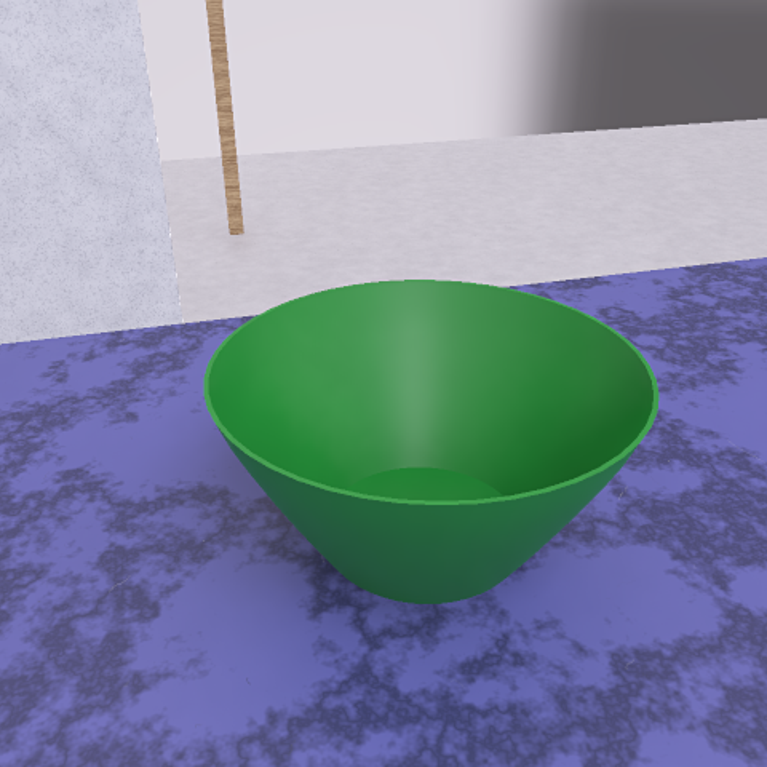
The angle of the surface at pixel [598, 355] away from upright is 22 deg.
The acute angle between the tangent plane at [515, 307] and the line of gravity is 20 deg.
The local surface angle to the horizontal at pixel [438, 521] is 69 deg.
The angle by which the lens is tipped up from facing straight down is 60 deg.
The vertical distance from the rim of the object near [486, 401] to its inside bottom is 8 cm.
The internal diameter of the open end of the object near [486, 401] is 17 cm.
